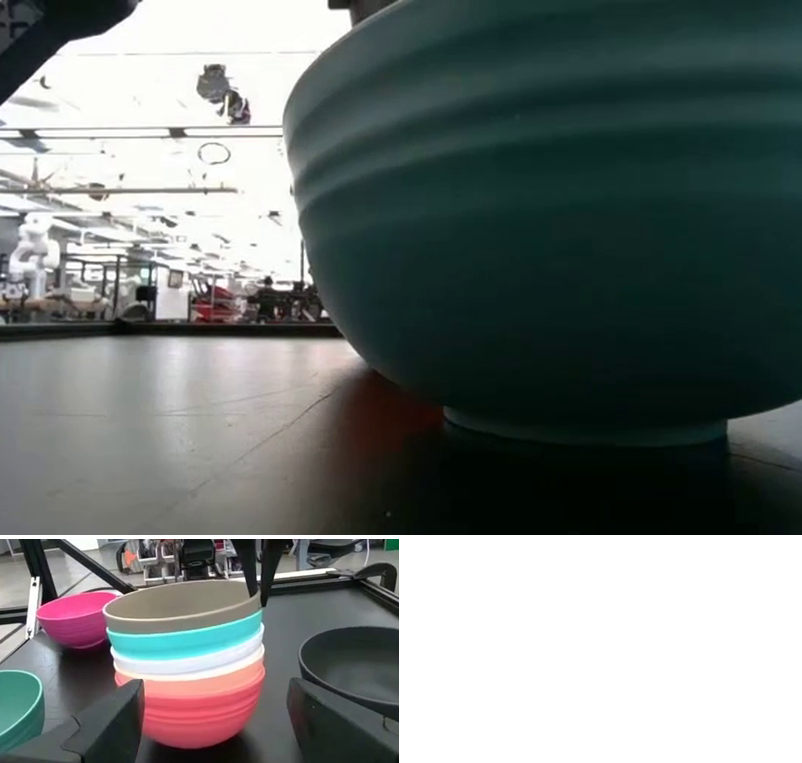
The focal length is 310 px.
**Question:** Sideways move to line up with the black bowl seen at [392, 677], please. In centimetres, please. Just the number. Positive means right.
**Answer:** 21.8

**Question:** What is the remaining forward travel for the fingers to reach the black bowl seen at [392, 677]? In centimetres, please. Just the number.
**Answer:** 20.4

